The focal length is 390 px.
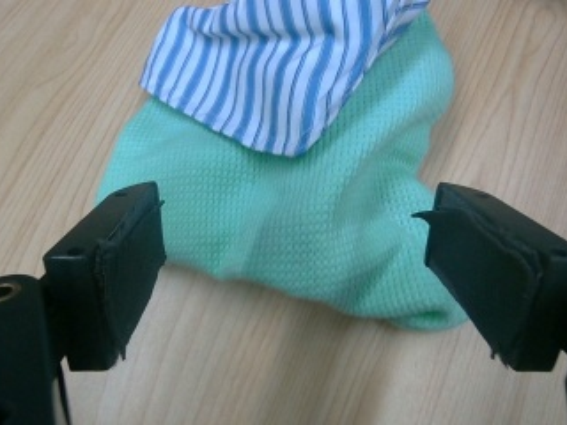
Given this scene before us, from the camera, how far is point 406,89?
16.1 cm

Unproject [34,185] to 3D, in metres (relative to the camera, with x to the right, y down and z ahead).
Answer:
(-0.128, -0.014, 0.192)

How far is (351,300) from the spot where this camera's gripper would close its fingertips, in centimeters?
5.2

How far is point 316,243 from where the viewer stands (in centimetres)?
14.3

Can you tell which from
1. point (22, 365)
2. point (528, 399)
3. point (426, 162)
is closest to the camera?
point (22, 365)

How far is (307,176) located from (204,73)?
81 millimetres

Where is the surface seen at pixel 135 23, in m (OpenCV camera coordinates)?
(-0.087, -0.111, 0.221)

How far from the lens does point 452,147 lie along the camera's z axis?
18.0 centimetres

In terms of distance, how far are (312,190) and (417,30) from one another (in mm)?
88

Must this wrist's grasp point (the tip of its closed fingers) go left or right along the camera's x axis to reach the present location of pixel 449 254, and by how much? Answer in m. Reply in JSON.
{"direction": "right", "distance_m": 0.036}

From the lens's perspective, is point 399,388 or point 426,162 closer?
point 399,388

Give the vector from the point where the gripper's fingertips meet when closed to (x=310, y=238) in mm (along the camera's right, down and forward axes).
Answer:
(5, 7, 32)

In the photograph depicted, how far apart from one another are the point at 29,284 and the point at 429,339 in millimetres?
141

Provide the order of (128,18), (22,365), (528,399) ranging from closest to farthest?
(22,365) < (528,399) < (128,18)

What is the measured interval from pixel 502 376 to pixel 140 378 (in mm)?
143

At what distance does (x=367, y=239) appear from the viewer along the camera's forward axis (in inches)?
5.92

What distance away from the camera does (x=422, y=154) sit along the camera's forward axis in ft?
0.571

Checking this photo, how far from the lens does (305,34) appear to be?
169mm

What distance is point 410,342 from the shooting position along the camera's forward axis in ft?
0.508

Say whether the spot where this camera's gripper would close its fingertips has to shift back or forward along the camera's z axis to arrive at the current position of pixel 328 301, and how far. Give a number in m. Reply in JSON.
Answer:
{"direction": "forward", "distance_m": 0.035}

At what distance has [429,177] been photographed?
6.94 inches

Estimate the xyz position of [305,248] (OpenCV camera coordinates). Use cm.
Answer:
(0.8, 1.4, 14.4)

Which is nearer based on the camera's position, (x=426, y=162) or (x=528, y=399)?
(x=528, y=399)

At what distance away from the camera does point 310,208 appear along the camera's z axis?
14.5 cm

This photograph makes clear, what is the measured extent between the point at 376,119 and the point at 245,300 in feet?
0.305

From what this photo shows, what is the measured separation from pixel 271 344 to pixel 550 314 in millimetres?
108

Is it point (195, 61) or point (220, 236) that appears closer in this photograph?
point (220, 236)
